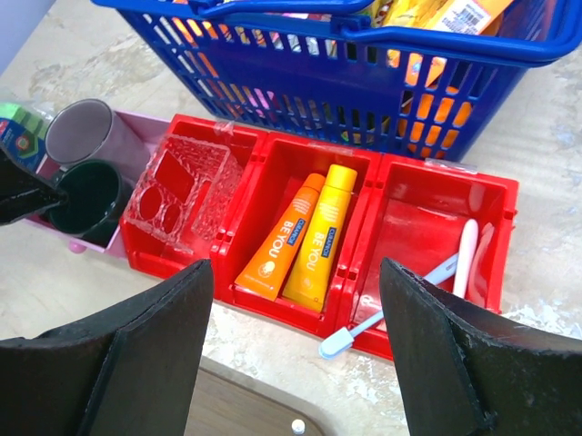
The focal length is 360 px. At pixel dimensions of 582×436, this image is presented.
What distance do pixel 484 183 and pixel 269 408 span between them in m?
0.281

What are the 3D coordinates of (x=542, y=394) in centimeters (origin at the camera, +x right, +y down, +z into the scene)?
(3.7, 2.6, 5.3)

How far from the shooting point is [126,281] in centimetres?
43.2

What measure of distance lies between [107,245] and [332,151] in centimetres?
26.0

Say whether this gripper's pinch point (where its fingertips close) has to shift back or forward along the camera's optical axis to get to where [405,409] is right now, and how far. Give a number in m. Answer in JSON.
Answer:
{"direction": "back", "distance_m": 0.037}

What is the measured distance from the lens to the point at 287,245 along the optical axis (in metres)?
0.359

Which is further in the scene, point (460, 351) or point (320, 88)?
point (320, 88)

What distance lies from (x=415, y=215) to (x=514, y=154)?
0.440 ft

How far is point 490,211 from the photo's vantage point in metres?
0.334

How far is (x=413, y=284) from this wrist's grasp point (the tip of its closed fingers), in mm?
54

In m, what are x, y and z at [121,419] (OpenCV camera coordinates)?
(-0.037, 0.040, 0.073)

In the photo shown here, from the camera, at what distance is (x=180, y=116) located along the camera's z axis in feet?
1.306

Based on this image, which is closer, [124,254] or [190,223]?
[124,254]

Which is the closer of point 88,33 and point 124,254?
point 124,254

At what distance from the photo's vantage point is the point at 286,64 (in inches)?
12.67

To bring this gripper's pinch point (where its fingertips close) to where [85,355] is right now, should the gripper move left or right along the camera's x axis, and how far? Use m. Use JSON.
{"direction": "left", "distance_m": 0.035}

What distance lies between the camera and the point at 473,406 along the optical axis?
68 mm

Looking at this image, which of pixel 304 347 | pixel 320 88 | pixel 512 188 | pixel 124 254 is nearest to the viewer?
pixel 512 188

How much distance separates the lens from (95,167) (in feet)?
1.300

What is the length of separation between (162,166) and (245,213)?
10.8cm

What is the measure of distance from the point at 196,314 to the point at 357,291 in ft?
0.739

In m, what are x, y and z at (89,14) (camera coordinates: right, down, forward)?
(-0.380, -0.380, 0.643)

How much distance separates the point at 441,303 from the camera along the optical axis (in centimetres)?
9.4

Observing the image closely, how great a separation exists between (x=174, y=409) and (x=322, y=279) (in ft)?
0.874

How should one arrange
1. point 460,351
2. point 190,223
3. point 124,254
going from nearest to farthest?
point 460,351 → point 124,254 → point 190,223

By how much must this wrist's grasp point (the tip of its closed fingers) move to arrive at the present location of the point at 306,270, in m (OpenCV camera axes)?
(0.010, 0.030, 0.216)

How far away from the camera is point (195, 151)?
1.227 ft
